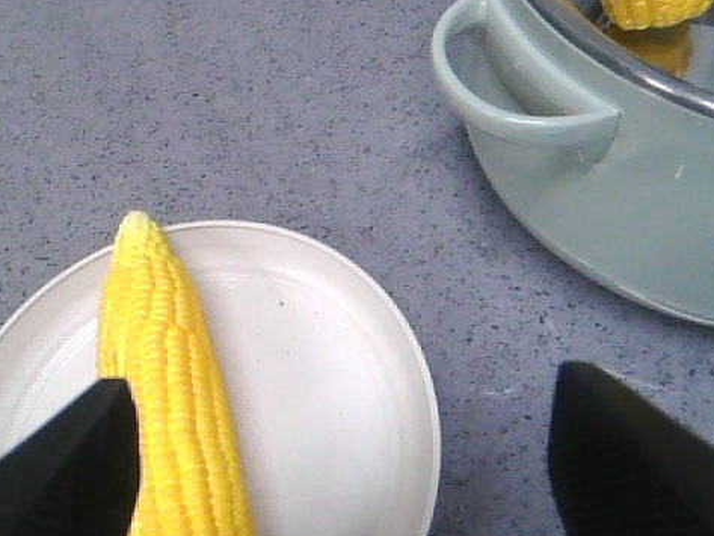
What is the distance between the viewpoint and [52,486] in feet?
0.275

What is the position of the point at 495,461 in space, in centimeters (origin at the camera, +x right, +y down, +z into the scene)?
(5.4, 7.5, 29.6)

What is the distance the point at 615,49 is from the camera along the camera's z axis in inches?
8.74

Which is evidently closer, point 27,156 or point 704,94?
point 704,94

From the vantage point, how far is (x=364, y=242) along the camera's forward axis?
34.5 cm

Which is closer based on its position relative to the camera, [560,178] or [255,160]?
[560,178]

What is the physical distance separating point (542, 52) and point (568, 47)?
0.042 ft

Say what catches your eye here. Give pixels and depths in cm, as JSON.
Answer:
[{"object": "cob", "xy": [172, 415], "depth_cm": 26.5}, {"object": "pale green electric pot", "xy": [663, 203], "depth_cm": 24.7}]

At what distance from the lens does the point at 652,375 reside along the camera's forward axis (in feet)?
0.999

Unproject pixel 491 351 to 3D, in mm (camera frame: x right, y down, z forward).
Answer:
(56, 35, 315)

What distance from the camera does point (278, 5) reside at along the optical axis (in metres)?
0.426

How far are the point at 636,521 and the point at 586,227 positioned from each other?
19.8 cm

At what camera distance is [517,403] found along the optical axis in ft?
0.999

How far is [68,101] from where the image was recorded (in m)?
0.404

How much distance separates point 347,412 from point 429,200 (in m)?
0.109

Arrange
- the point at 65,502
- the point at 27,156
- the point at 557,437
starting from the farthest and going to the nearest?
the point at 27,156, the point at 557,437, the point at 65,502

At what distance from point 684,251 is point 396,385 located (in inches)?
4.61

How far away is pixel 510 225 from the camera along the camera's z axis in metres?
0.341
